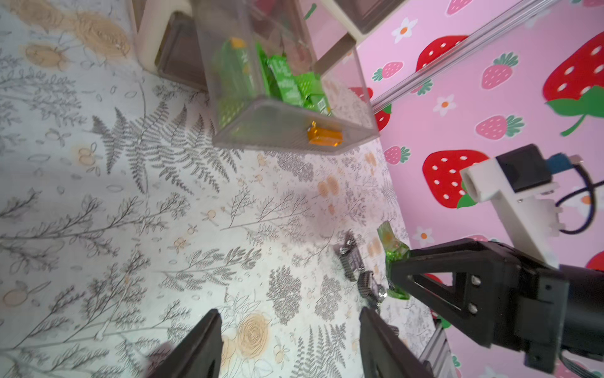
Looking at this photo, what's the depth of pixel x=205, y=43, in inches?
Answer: It's 6 inches away.
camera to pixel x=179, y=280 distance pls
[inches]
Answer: Somewhere near 7 inches.
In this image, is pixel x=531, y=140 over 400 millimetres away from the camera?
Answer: yes
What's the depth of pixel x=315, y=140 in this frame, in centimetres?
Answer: 18 centimetres from the camera.
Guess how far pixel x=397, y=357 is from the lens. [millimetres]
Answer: The camera is 62 millimetres from pixel x=397, y=357.
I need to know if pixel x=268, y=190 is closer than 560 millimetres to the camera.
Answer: yes
